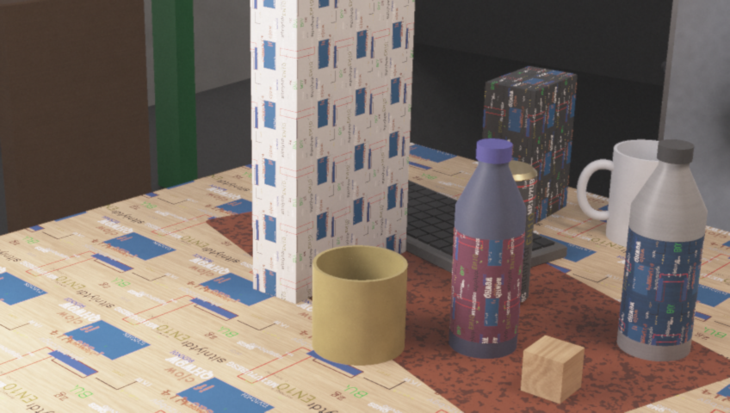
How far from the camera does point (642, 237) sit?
41.29 inches

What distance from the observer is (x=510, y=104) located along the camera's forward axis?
1342 mm

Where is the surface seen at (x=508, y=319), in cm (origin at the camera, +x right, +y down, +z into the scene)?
(12.4, 9.8, 106.7)

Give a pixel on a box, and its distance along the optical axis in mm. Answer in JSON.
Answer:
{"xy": [535, 127], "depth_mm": 1338}

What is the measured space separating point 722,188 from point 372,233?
156.1 cm

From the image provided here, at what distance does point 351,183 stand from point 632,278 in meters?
0.290

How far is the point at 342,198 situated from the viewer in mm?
1191

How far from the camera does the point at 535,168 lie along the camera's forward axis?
4.463ft

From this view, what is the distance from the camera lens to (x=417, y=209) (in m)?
1.383

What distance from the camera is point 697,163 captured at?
8.337 ft

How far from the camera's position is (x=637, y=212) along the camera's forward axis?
1.050m

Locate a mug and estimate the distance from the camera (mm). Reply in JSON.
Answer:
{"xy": [359, 306], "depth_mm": 1037}

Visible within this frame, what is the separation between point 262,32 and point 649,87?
12.690 ft

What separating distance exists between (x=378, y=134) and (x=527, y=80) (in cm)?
23.3

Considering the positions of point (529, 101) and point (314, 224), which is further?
point (529, 101)

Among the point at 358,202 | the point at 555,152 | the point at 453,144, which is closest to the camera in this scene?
the point at 358,202

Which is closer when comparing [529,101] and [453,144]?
[529,101]

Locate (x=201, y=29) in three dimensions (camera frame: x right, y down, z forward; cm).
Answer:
(-59.9, -64.6, 448.6)

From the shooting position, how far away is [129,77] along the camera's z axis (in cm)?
284.9
